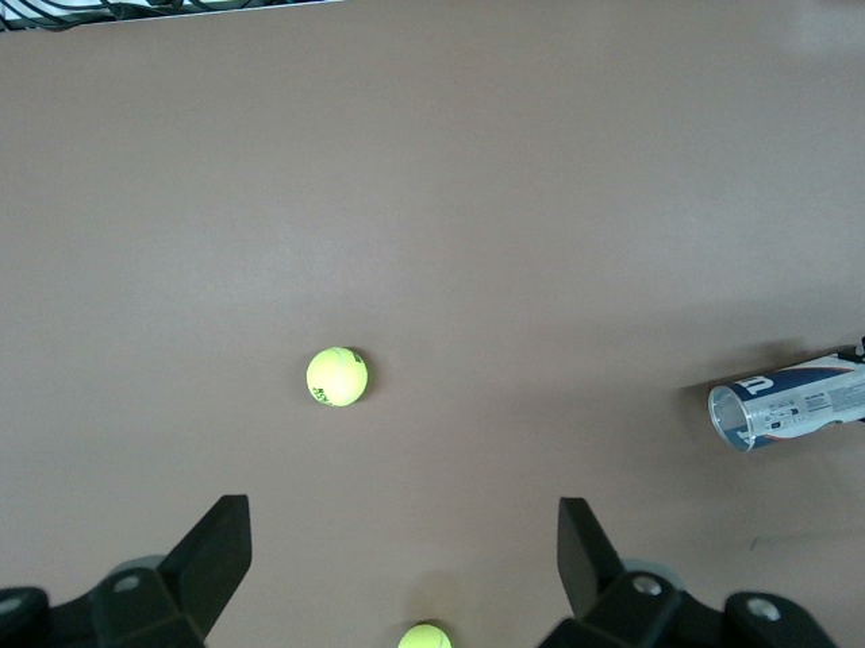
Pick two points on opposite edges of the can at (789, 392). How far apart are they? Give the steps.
True size ~ 7.4 cm
Edge pixels: (782, 368), (803, 435)
Size in pixels = sqrt((803 - 782)**2 + (435 - 368)**2) = 70 px
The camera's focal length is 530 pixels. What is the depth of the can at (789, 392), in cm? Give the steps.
Depth = focal length * true size / size in pixels = 530 * 7.4 / 70 = 56.0 cm
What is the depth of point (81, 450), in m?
0.66
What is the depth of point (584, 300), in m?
0.62
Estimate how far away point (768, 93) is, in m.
0.60
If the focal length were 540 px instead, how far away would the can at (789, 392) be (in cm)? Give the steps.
Depth = focal length * true size / size in pixels = 540 * 7.4 / 70 = 57.1 cm
